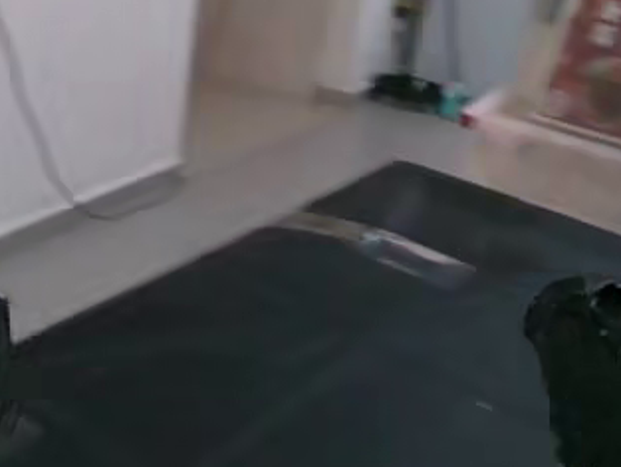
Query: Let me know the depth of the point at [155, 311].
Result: 20.5 inches
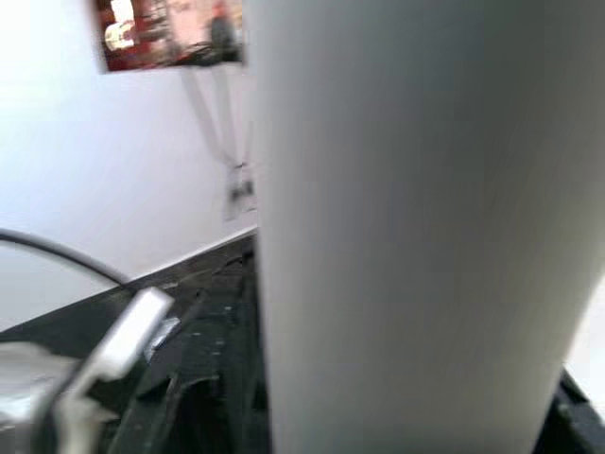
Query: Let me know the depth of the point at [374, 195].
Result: 2.2 inches
